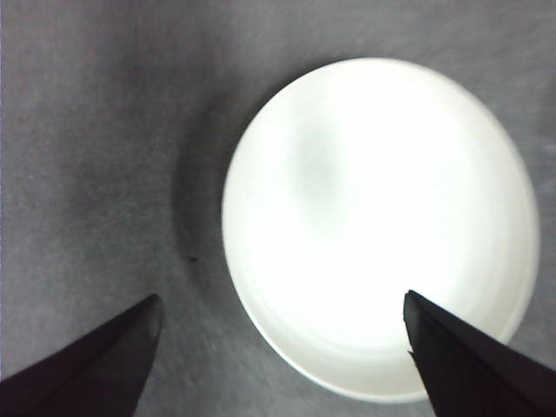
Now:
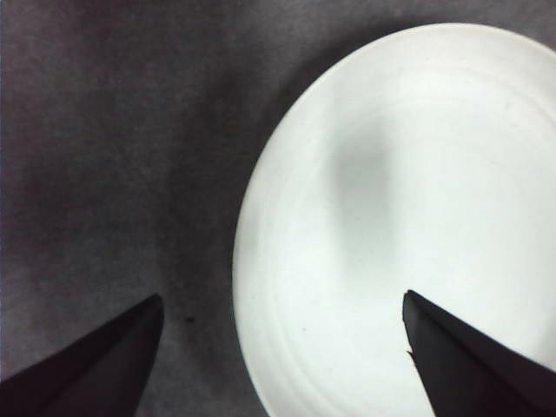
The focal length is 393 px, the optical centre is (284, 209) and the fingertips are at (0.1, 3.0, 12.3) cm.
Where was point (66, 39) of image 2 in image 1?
[112, 73]
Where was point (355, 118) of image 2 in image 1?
[307, 123]
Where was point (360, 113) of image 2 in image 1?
[310, 120]
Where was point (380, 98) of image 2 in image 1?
[324, 110]
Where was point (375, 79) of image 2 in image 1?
[320, 96]
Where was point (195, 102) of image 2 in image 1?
[196, 111]
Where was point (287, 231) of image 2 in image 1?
[261, 200]
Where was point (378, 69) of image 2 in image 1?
[321, 89]
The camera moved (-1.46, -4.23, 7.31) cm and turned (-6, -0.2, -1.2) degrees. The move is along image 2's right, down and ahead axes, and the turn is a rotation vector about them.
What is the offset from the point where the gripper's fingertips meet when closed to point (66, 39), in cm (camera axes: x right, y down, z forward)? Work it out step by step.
Same point in image 1: (112, 73)
Lens distortion: small
With the camera's turn undone = (112, 73) rotated by (6, 0.2, 1.2) degrees = (110, 21)
Shift in x = 110 − 66 = 44 px
Pixels from centre = 110 − 284 = -174 px
Depth = (focal length × move right − pixels from centre × move ahead) ÷ shift = (393 × (-1.46) − (-174) × 7.31) ÷ 44 = (-573.78 − (-1271.94)) ÷ 44 = 698.16 ÷ 44 = 15.9 cm
Right of the camera = (x − centre x) × depth ÷ focal length = (66 − 284) × 15.9 ÷ 393 = -8.8 cm
Down from the camera = (y − centre y) × depth ÷ focal length = (39 − 209) × 15.9 ÷ 393 = -6.9 cm
From the fingertips = (right, down, depth) − fingertips = (-8.8, -6.9, 15.9) − (0.1, 3.0, 12.3) = (-8.9, -9.9, 3.6) cm
Is that point where the fingertips would close? no
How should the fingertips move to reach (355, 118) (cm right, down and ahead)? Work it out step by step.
Same point in image 1: (307, 123)
Lens distortion: small
With the camera's turn undone = (307, 123) rotated by (6, 0.2, 1.2) degrees = (311, 79)
Shift in x = 311 − 355 = -44 px
Pixels from centre = 311 − 284 = 27 px
Depth = (focal length × move right − pixels from centre × move ahead) ÷ shift = (393 × (-1.46) − 27 × 7.31) ÷ (-44) = (-573.78 − 197.37) ÷ (-44) = -771.15 ÷ (-44) = 17.5 cm
Right of the camera = (x − centre x) × depth ÷ focal length = (355 − 284) × 17.5 ÷ 393 = 3.2 cm
Down from the camera = (y − centre y) × depth ÷ focal length = (118 − 209) × 17.5 ÷ 393 = -4.1 cm
From the fingertips = (right, down, depth) − fingertips = (3.2, -4.1, 17.5) − (0.1, 3.0, 12.3) = (3.1, -7.1, 5.2) cm
Is that point where the fingertips would close? no
